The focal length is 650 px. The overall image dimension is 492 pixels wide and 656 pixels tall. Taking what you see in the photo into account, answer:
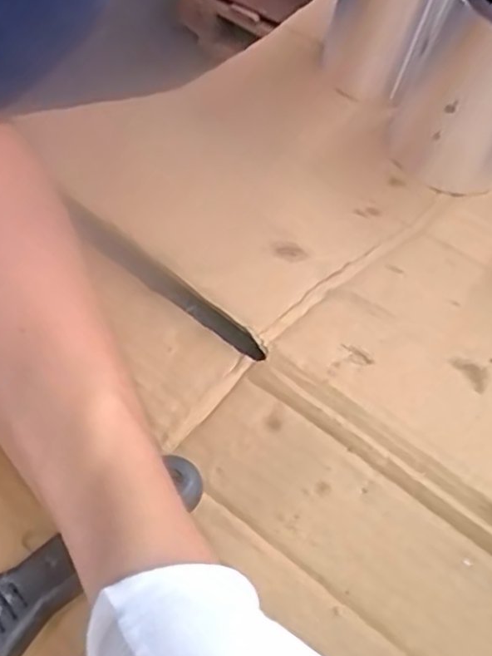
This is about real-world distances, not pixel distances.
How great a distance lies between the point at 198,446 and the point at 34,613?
0.096m

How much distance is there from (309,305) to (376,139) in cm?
23.0

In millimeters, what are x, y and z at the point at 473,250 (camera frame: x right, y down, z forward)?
(141, -46, 445)

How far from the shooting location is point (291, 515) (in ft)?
0.849

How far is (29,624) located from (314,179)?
13.43 inches

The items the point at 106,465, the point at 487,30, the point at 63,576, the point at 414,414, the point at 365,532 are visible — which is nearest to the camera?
the point at 106,465

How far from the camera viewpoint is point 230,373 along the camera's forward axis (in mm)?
292

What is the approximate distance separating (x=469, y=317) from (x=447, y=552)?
0.494 ft

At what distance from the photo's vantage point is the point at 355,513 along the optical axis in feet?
0.865

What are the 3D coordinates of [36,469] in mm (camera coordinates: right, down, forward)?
(-71, 48, 208)

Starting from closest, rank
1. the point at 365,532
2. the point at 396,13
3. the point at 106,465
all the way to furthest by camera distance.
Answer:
the point at 106,465 → the point at 365,532 → the point at 396,13

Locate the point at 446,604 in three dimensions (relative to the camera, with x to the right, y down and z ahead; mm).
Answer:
(76, 107, 251)

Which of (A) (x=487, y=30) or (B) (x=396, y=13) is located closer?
(A) (x=487, y=30)

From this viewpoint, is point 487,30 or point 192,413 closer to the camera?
point 192,413

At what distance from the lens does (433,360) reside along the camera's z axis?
32.3 cm

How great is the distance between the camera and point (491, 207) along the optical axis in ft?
1.607

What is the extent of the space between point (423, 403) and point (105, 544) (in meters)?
0.167

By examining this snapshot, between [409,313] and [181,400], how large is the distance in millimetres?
134

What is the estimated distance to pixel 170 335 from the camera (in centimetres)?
30.0

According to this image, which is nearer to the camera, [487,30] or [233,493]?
[233,493]

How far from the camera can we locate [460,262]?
1.415 ft

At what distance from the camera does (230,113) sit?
1.646 feet

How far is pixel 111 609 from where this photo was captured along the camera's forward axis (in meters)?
0.162
